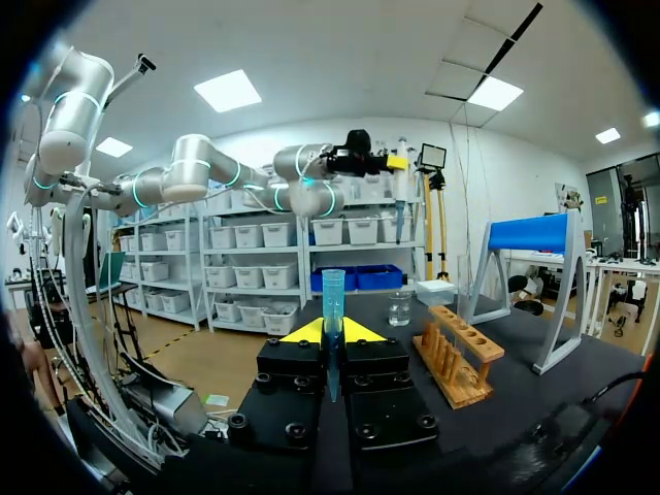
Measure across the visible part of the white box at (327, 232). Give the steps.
Actual span ≈ 25.4 cm
Endpoints: (314, 232), (341, 232)
Span in the image = 341 - 314 = 27 px
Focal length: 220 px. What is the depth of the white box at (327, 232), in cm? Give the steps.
Depth = focal length * actual span / span in the image = 220 * 25.4 / 27 = 207.0 cm
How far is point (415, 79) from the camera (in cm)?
172.8
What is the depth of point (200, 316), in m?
2.196
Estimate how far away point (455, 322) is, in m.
0.334
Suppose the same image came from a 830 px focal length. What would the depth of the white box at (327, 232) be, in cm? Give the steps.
Depth = focal length * actual span / span in the image = 830 * 25.4 / 27 = 780.8 cm
